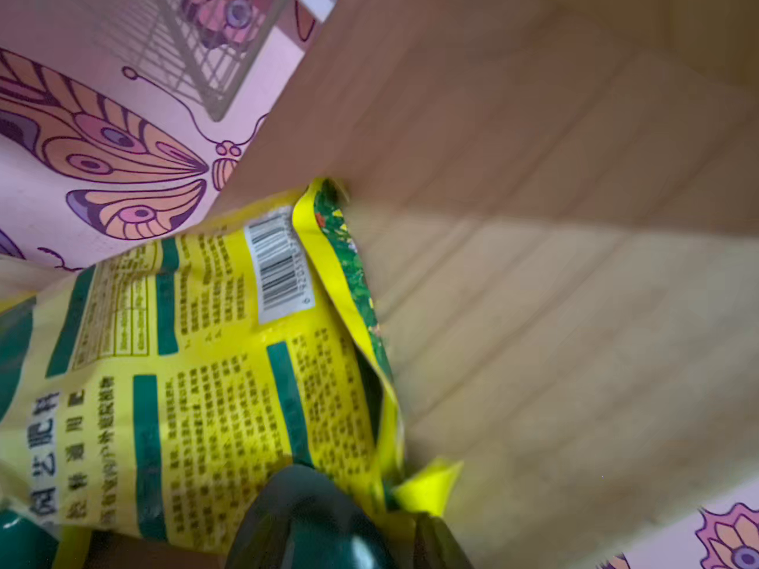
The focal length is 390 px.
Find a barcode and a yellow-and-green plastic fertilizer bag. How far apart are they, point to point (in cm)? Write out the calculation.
Barcode: at (283, 277), depth ~ 11.8 cm
Yellow-and-green plastic fertilizer bag: at (132, 393), depth ~ 10.9 cm
Offset in the image plane ~ 5.1 cm
Depth offset = 11.8 - 10.9 = 0.9 cm
Straight-line distance = sqrt(offset in the image plane**2 + depth offset**2) = sqrt(5.1**2 + 0.9**2) = 5.2 cm
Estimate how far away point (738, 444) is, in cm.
6.5
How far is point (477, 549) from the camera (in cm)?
8.7
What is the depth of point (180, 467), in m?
0.10
